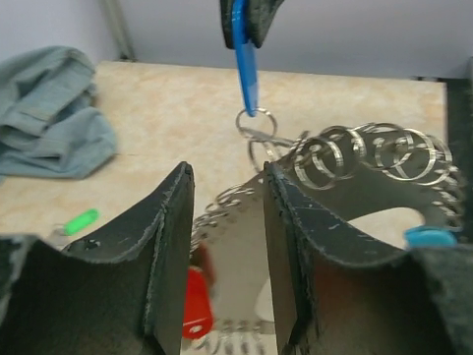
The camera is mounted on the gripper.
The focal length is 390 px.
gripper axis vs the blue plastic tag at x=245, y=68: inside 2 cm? Nope.
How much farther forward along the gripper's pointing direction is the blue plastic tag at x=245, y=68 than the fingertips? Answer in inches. 1.0 in forward.
